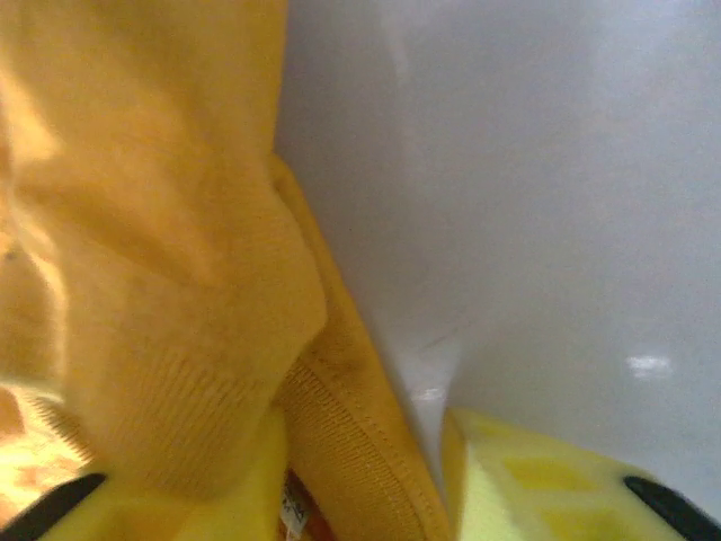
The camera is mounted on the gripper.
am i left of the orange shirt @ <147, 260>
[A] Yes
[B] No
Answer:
B
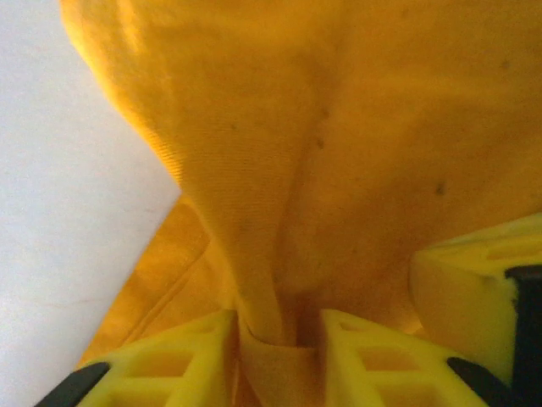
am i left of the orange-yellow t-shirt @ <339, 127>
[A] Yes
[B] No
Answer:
A
